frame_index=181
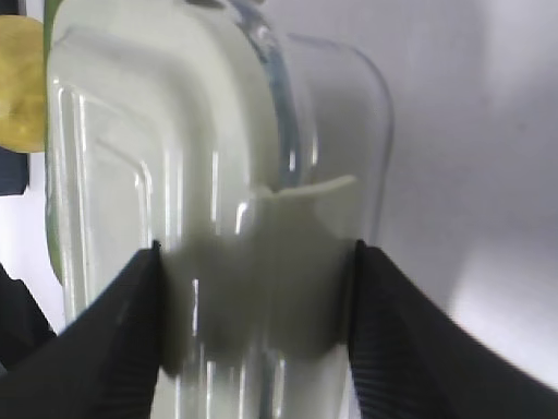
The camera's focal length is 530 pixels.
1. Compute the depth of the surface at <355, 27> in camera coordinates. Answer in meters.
0.145
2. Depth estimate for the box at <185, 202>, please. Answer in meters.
0.102
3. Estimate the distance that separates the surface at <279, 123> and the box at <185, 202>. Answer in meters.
0.024
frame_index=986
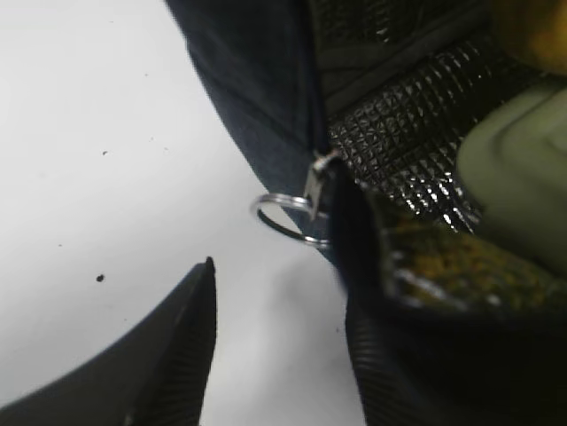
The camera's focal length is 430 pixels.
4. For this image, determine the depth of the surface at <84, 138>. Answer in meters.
0.231
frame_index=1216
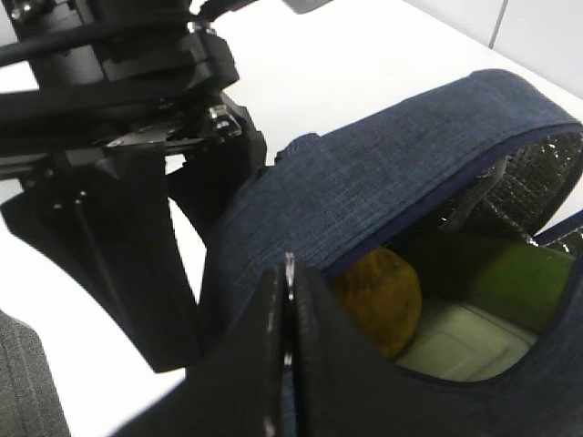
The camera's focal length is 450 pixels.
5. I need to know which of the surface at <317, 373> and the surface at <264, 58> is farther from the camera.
surface at <264, 58>
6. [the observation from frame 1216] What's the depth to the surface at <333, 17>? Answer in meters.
0.660
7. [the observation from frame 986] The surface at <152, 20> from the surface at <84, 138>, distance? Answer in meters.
0.079
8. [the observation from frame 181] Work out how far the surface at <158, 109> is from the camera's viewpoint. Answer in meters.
0.103
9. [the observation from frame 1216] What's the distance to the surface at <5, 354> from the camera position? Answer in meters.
1.156
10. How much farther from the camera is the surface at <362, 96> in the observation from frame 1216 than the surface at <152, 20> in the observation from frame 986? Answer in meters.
0.293
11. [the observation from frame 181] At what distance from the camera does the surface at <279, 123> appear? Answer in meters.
0.096
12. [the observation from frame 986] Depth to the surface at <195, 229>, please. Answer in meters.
0.204
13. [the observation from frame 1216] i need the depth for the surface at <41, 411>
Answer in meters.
1.062
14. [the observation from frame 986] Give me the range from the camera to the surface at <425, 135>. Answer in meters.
0.204
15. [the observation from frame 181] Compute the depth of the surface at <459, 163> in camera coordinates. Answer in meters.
0.131
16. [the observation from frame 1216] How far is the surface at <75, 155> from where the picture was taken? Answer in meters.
0.149
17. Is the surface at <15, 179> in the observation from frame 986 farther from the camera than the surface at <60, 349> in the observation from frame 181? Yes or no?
Yes.
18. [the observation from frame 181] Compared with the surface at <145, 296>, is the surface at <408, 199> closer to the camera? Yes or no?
No.
